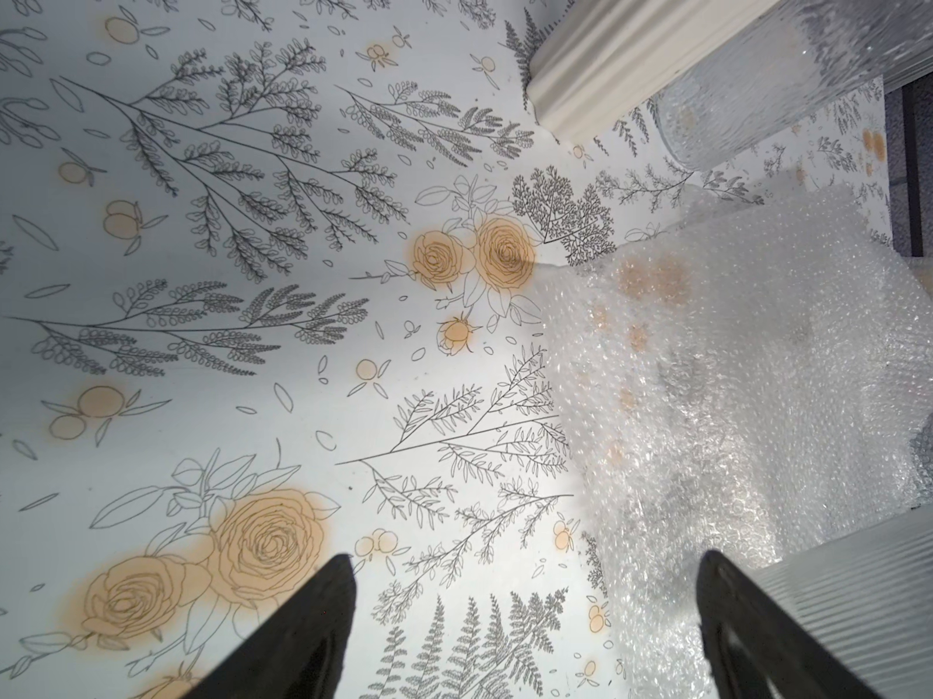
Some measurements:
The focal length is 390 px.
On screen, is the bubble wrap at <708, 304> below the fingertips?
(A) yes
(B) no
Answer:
B
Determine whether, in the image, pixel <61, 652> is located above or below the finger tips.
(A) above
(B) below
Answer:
B
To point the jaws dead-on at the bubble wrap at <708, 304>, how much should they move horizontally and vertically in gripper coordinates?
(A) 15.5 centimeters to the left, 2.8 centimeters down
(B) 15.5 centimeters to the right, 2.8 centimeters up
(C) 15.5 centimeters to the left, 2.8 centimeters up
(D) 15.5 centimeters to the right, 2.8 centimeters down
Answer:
D
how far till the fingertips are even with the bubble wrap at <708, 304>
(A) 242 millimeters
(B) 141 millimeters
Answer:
A
